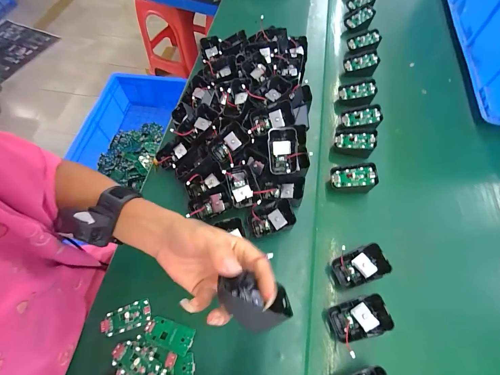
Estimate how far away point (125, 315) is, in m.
0.348
